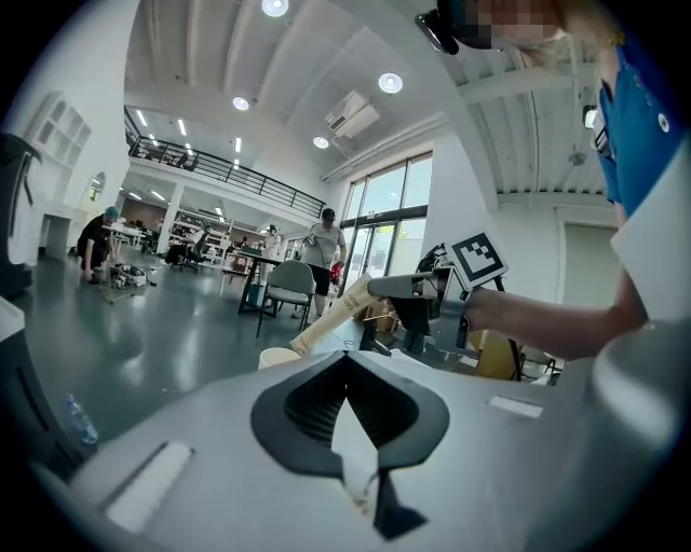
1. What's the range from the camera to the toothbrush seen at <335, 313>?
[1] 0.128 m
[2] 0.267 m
2
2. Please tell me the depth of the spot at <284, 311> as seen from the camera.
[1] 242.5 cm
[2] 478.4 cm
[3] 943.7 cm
1
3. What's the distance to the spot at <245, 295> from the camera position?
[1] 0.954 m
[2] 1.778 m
2
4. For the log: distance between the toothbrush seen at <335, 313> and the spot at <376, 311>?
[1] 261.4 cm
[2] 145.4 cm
1
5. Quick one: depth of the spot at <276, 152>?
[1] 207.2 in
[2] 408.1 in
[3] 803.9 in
1
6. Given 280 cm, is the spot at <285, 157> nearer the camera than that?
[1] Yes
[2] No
2
